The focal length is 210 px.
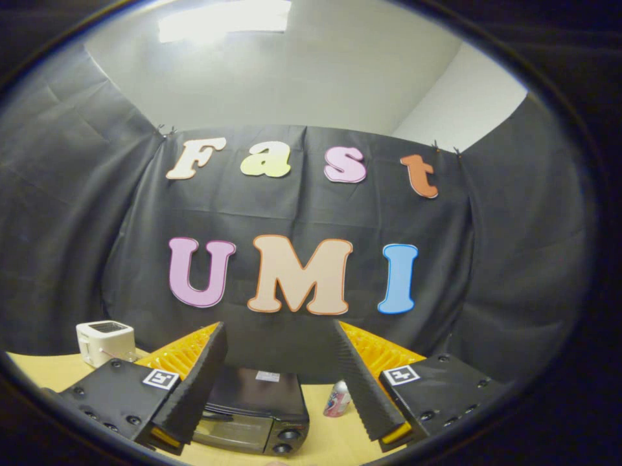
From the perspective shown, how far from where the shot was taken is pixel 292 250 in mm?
745

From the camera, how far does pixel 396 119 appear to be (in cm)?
205.3

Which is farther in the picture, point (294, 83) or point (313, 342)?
point (294, 83)

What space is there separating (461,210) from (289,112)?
6.705ft

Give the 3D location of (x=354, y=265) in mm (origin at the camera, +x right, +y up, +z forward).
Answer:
(162, -132, 757)

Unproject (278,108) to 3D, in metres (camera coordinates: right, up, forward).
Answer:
(-0.291, 1.575, 1.929)

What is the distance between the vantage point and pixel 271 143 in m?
0.967

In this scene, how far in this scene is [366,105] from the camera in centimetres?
189.5

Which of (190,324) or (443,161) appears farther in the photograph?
(443,161)

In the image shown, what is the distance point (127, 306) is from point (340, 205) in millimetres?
1044

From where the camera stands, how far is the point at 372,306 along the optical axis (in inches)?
28.19

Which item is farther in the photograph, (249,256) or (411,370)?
(249,256)

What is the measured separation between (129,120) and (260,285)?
1234 millimetres

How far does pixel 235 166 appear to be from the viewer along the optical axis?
0.892 meters

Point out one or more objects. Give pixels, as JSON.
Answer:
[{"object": "wooden table", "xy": [49, 373]}, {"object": "black toaster oven", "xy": [258, 410]}, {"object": "white slot toaster", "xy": [105, 342]}]

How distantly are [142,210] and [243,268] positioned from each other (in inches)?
24.02

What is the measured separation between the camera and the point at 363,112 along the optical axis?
2.017m

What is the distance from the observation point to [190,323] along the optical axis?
62.4 centimetres
